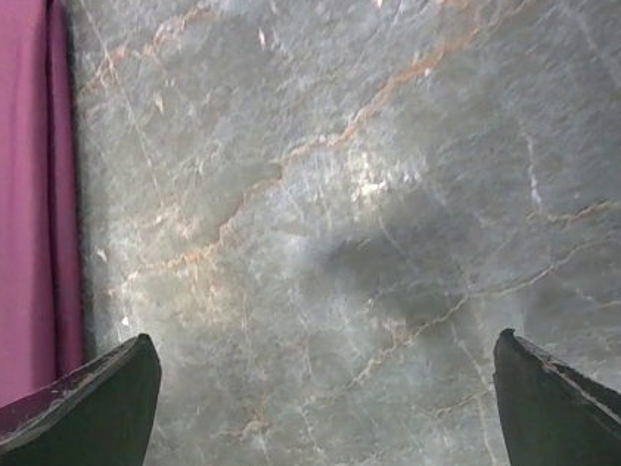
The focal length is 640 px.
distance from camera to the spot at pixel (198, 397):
21.2 centimetres
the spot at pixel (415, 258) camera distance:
16.6 centimetres
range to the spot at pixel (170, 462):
22.5 centimetres
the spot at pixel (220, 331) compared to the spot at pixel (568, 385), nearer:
The spot at pixel (568, 385)
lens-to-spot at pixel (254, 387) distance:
20.0 centimetres
